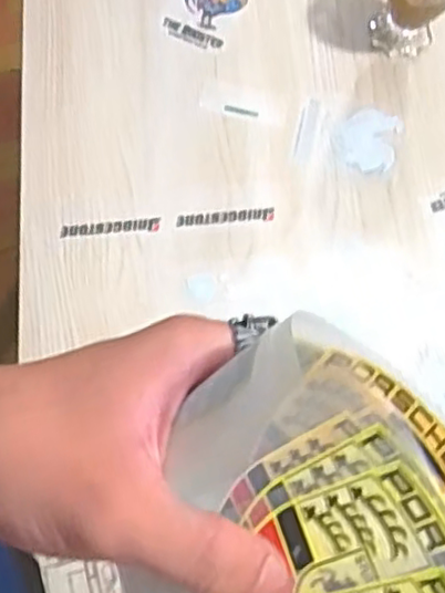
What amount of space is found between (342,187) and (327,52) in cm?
15.6

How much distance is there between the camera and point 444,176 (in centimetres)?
71.9

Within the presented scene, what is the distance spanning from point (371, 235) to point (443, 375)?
0.483 ft

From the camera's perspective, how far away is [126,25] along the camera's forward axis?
2.416 feet

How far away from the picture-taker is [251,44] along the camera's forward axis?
2.443ft

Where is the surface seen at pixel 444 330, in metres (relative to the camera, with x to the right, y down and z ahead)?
(0.209, 0.031, 0.686)

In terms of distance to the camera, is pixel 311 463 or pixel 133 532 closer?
pixel 133 532

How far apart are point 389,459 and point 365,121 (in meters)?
0.562

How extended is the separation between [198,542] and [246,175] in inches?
20.85

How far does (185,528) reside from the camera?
204 millimetres

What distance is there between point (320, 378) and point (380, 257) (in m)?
0.489

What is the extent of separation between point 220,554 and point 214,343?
2.44 inches

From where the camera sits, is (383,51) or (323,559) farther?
(383,51)

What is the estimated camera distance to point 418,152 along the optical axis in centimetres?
72.4

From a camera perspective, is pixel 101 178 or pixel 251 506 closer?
pixel 251 506

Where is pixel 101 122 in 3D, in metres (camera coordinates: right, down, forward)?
(-0.124, -0.178, 0.716)

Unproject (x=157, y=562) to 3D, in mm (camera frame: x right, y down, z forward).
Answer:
(-17, 71, 200)

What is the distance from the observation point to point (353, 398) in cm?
22.7

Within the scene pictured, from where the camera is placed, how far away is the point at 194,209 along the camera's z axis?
688mm

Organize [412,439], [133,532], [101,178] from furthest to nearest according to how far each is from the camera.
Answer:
1. [101,178]
2. [412,439]
3. [133,532]

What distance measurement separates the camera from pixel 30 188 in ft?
2.269

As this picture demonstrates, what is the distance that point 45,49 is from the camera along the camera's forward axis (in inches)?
28.51

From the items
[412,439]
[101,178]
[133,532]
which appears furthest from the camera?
[101,178]
